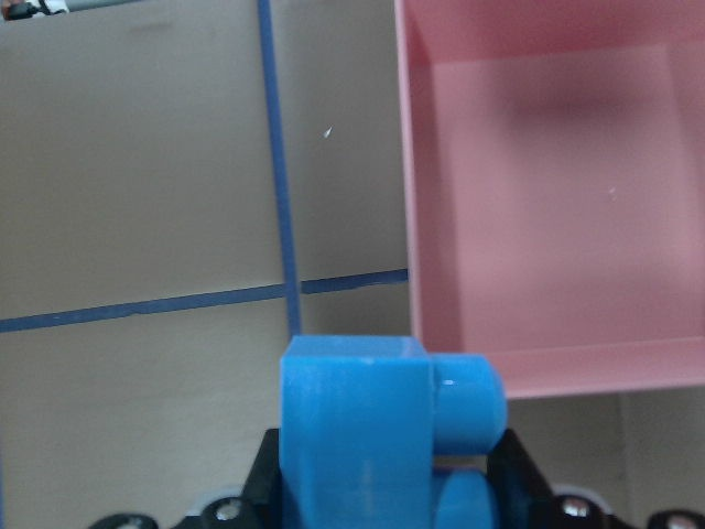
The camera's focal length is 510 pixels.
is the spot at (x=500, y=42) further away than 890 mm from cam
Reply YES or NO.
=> NO
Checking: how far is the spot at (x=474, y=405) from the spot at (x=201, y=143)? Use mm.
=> Approximately 333 mm.
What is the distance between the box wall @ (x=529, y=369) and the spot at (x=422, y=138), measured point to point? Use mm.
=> 187 mm
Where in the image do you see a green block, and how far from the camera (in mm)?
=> This photo doesn't show any green block.
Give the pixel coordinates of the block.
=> (x=364, y=430)
